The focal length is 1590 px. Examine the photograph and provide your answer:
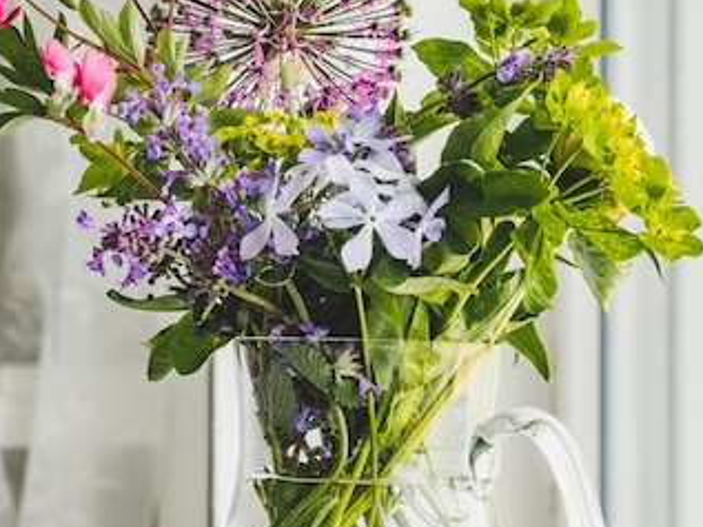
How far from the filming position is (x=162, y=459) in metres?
1.54

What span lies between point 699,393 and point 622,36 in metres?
0.31

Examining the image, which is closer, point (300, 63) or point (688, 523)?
point (300, 63)

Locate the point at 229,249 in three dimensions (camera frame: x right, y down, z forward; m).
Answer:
(-0.05, -0.01, 0.64)

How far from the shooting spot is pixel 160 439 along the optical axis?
5.04 ft

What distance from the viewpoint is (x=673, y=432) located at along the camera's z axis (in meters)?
1.21

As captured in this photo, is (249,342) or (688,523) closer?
(249,342)

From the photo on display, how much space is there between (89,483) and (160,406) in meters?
0.10

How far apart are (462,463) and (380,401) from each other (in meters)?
0.05

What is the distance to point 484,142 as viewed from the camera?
66 centimetres

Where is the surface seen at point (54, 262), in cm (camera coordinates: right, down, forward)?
(-29, 0, 154)

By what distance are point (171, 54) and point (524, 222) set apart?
6.6 inches

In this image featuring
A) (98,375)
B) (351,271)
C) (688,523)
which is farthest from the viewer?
(98,375)

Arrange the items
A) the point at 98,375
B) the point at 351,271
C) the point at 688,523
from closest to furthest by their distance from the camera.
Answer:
the point at 351,271 → the point at 688,523 → the point at 98,375

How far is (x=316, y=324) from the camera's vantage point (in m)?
0.68

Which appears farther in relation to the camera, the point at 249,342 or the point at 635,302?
the point at 635,302

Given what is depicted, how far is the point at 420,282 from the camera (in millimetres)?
652

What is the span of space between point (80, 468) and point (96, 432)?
37 mm

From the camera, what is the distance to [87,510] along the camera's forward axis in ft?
4.99

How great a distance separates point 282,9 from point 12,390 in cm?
93

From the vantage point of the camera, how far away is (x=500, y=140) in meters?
0.66

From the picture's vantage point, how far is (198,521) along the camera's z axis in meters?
1.52

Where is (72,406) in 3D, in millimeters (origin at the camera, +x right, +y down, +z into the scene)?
(-268, 137, 1512)
